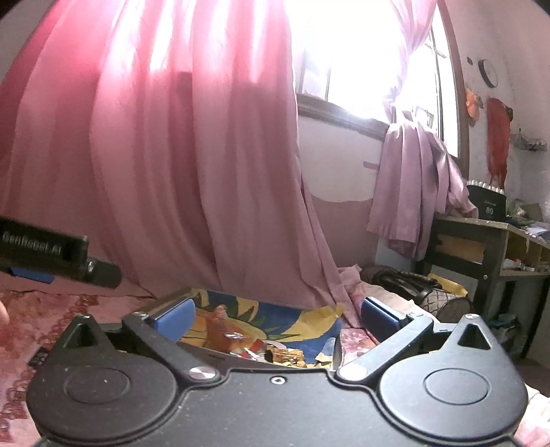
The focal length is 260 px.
range to point 409,111 (inches): 31.6
point 92,169 minus point 225,348 depth (inches): 5.8
more distant of point 188,65 / point 404,266: point 404,266
camera range to point 212,251 (inches): 25.6
Euclidean point 404,266–point 409,111 (inches): 23.6
point 142,245 depth (inches): 21.9
